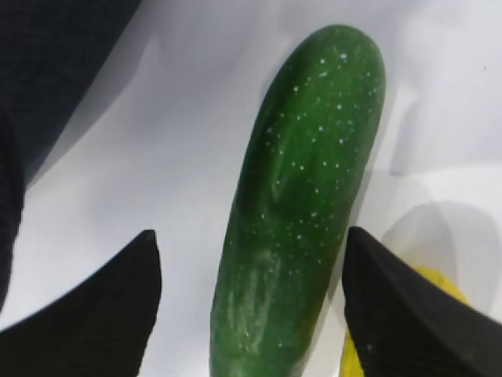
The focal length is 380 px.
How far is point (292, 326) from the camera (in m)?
0.14
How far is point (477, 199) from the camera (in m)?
0.14
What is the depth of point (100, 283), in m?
0.09
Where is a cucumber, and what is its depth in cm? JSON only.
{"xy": [316, 125], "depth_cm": 12.8}
